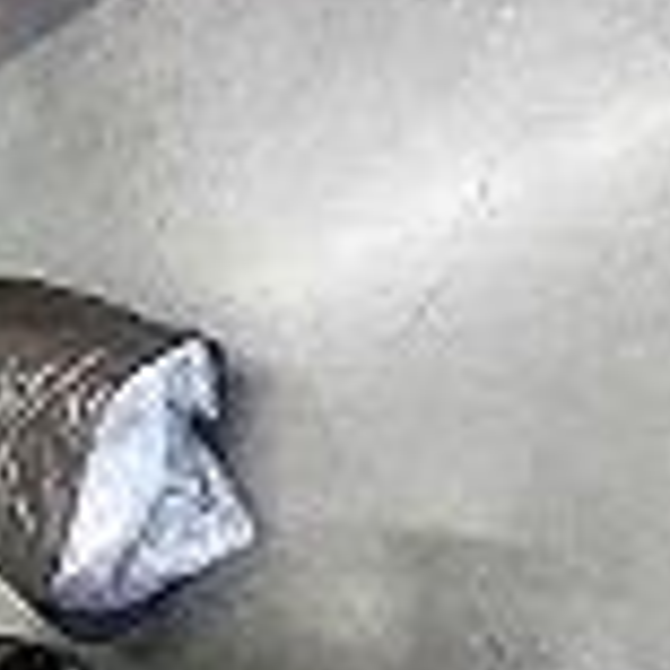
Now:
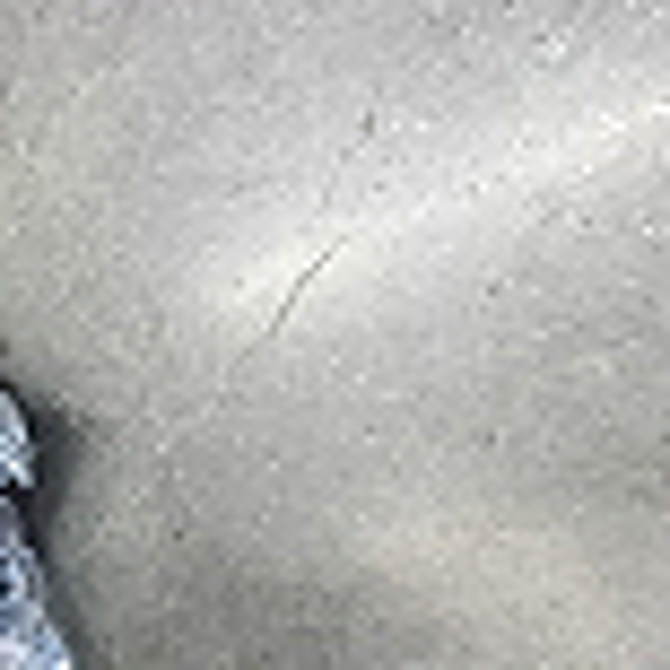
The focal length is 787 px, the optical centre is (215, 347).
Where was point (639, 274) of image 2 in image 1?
[662, 294]
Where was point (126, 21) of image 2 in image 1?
[296, 98]
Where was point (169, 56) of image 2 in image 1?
[330, 127]
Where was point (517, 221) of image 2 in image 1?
[586, 258]
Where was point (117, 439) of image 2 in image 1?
[291, 397]
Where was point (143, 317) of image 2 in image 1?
[309, 312]
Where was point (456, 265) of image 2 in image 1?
[544, 284]
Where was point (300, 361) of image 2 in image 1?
[431, 344]
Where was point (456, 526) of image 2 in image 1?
[541, 451]
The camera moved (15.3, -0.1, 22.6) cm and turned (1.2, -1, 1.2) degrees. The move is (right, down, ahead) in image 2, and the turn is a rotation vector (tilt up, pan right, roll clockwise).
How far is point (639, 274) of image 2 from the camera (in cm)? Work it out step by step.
In image 1: (662, 294)
Lens distortion: small
With the camera's turn undone = (662, 294) rotated by (-1.2, 1, -1.2) degrees = (679, 301)
Disparity in x = 679 - 639 = 40 px
Pixels from centre = 679 - 215 = 464 px
Depth = (focal length * move right - pixels from centre * move ahead) / disparity = (787 * 15.3 - 464 * 22.6) / 40 = (12041.1 - 10486.4) / 40 = 1554.7 / 40 = 38.9 cm
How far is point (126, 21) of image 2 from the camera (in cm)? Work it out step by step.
In image 1: (296, 98)
Lens distortion: small
With the camera's turn undone = (296, 98) rotated by (-1.2, 1, -1.2) degrees = (304, 114)
Disparity in x = 304 - 126 = 178 px
Pixels from centre = 304 - 215 = 89 px
Depth = (focal length * move right - pixels from centre * move ahead) / disparity = (787 * 15.3 - 89 * 22.6) / 178 = (12041.1 - 2011.4) / 178 = 10029.7 / 178 = 56.3 cm
